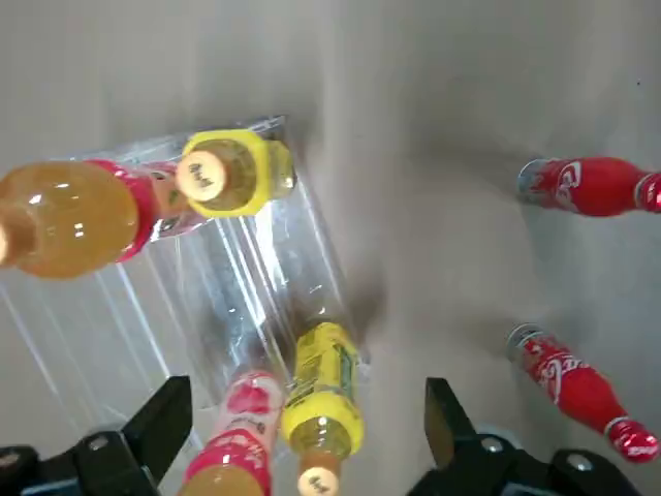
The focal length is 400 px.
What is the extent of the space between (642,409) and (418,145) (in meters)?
0.438

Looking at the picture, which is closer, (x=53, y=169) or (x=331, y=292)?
(x=53, y=169)

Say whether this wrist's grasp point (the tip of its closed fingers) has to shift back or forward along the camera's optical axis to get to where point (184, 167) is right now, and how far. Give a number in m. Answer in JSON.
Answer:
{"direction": "forward", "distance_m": 0.074}

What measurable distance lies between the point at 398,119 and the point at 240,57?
0.590ft

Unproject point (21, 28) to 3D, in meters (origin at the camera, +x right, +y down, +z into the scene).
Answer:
(-0.326, -0.236, 0.418)

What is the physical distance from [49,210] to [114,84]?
1.006 feet

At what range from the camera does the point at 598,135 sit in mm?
431

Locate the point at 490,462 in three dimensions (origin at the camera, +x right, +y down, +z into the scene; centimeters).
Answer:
(3.5, 4.7, 8.9)

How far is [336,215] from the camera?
0.456 metres

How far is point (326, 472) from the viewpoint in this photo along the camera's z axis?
27.4cm

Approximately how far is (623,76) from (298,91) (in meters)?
0.342

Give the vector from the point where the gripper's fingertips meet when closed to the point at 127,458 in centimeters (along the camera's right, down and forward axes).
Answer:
(-3.8, -0.4, -6.6)

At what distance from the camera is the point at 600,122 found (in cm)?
42.8

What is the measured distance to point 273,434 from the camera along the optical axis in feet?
1.126

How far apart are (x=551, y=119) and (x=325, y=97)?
24.4 centimetres

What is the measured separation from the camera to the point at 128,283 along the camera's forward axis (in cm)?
47.6

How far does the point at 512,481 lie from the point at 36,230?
206mm

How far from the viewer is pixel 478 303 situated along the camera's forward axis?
475mm

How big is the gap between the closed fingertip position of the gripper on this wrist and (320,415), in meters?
0.174

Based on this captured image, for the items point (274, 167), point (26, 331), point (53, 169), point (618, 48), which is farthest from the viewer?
point (26, 331)

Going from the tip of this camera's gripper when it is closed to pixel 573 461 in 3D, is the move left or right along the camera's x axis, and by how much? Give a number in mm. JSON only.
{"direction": "right", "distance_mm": 62}

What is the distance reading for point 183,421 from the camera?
133 mm

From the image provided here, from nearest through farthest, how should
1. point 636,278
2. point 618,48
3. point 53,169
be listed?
point 53,169 < point 618,48 < point 636,278

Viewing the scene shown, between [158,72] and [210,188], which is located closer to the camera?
[210,188]

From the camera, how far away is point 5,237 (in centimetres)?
16.4

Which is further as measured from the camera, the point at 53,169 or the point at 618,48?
the point at 618,48

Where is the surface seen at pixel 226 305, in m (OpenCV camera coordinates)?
(-0.126, 0.061, 0.478)
